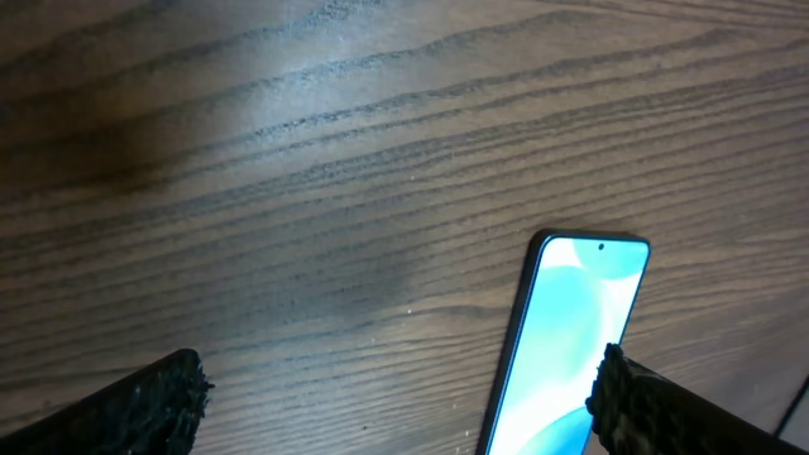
Check: the phone lies to the left of the end effector?
[1] No
[2] Yes

1

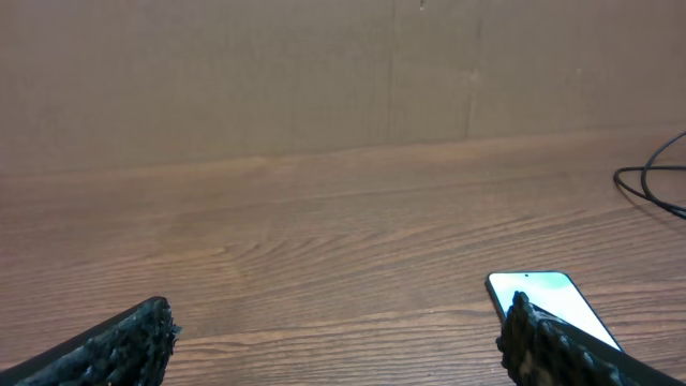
Check: the phone lies to the left of the end effector?
[1] Yes
[2] No

2

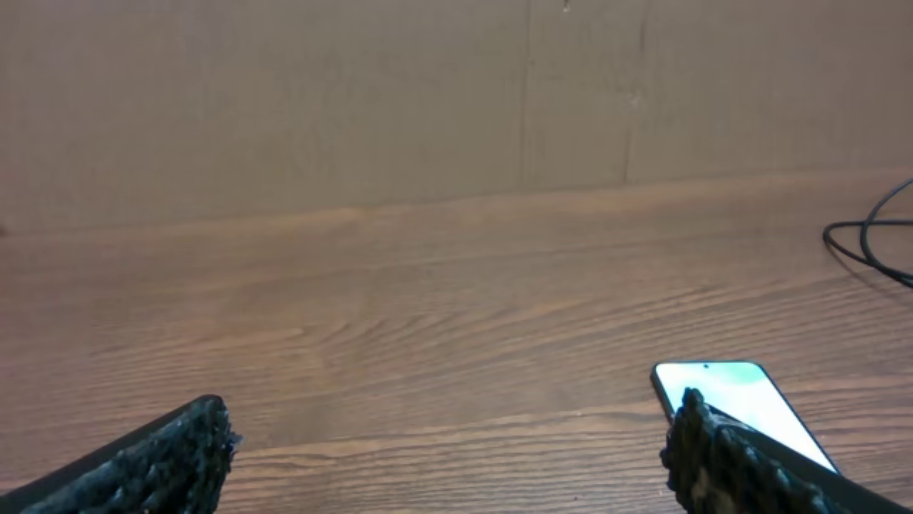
Check: the phone lies to the left of the end effector?
[1] No
[2] Yes

1

